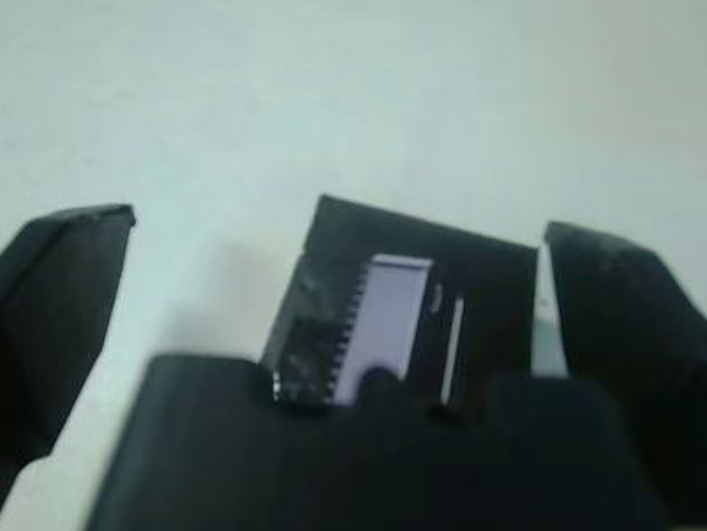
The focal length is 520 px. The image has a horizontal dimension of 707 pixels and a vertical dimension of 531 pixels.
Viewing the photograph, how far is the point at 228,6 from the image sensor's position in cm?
16.2

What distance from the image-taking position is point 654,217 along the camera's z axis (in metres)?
0.14

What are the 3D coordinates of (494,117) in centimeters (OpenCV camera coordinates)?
(4.0, -4.2, 14.8)

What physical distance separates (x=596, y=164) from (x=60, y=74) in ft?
0.49

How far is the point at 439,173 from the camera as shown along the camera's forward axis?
5.42 inches

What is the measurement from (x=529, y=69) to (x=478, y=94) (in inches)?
0.81

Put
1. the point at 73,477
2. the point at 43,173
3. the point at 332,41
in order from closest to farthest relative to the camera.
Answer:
the point at 73,477, the point at 43,173, the point at 332,41

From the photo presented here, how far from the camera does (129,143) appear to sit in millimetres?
133

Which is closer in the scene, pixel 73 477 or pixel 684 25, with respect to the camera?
pixel 73 477

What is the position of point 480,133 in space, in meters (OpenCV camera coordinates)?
(0.035, -0.037, 0.145)

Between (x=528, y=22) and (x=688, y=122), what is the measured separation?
0.190ft

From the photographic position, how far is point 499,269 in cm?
10.6

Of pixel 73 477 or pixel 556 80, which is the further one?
pixel 556 80

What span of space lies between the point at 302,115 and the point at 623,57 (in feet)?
0.34

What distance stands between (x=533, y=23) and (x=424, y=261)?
0.11m

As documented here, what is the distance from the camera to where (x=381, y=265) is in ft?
0.33

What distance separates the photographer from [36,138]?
0.428 ft

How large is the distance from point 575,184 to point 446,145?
35 millimetres

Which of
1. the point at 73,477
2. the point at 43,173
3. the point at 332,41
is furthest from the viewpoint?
the point at 332,41

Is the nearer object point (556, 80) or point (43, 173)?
point (43, 173)

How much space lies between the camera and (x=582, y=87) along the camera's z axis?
157mm

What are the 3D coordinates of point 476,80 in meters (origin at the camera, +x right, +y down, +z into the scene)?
(0.036, -0.055, 0.155)

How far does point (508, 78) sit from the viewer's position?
0.16 metres
